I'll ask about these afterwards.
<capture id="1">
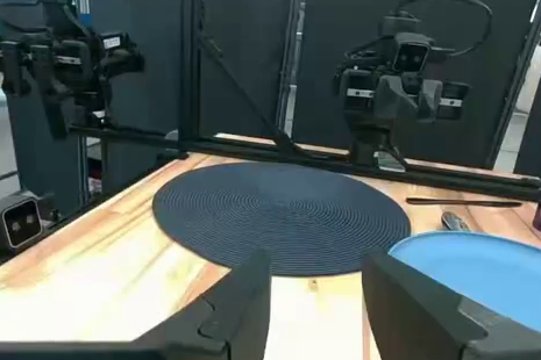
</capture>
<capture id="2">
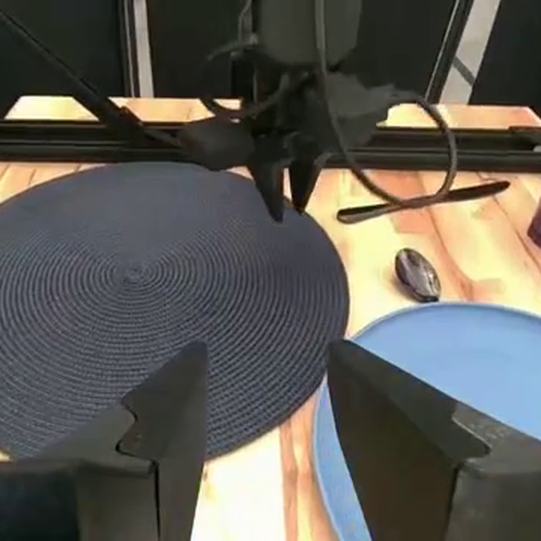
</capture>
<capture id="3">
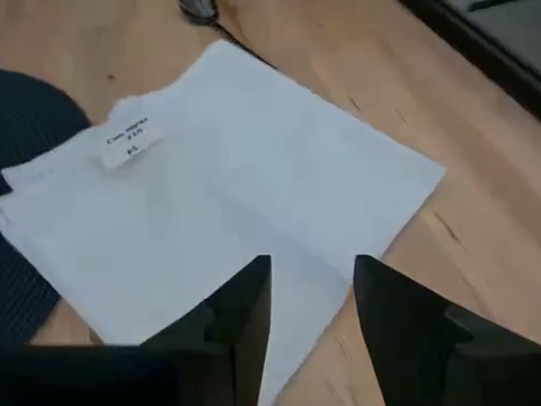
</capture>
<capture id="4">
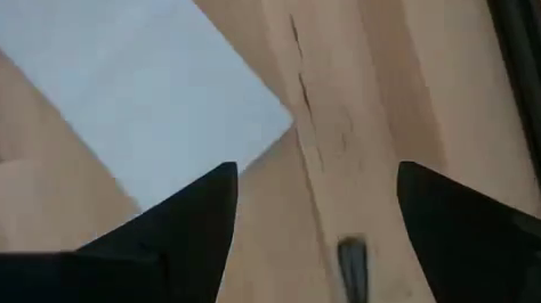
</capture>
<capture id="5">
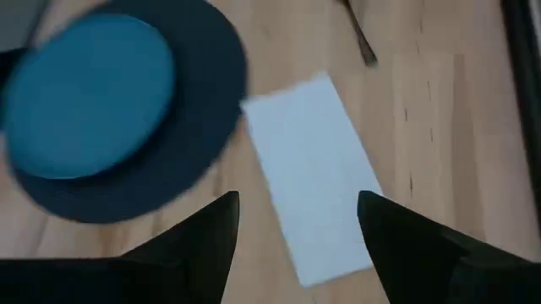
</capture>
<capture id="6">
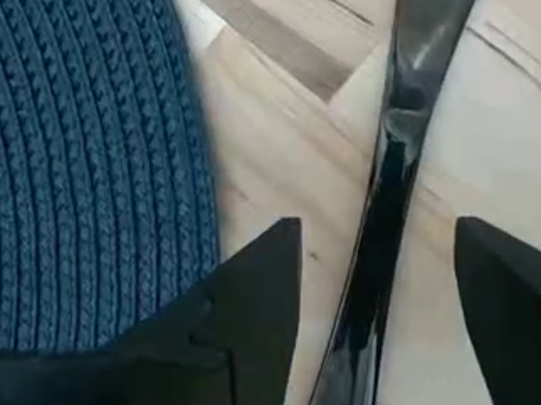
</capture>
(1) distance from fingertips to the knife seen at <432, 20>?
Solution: roughly 51 mm
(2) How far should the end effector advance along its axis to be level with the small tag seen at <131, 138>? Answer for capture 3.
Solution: roughly 202 mm
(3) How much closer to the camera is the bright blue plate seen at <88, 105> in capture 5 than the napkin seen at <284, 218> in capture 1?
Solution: 126 mm
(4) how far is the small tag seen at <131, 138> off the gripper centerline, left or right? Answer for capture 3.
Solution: 130 mm left
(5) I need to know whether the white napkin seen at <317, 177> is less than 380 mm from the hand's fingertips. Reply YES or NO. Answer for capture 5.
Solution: YES
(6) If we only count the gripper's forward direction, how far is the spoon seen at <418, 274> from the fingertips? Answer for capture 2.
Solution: roughly 309 mm
